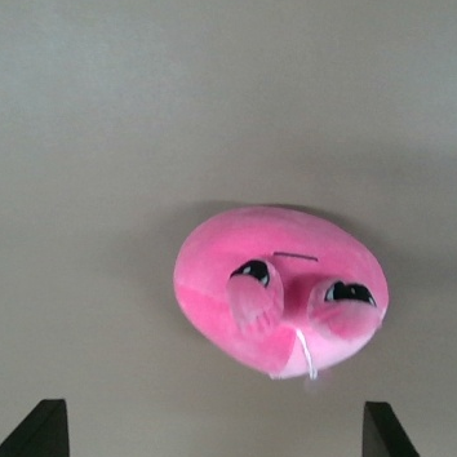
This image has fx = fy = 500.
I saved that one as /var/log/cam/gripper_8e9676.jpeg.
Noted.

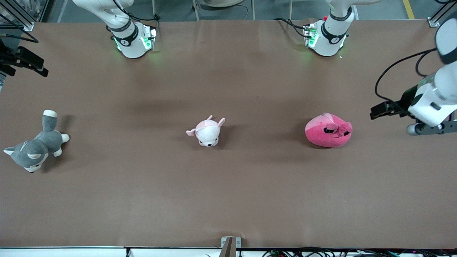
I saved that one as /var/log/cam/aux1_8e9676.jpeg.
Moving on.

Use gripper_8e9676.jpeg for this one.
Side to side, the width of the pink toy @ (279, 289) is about 0.177 m.
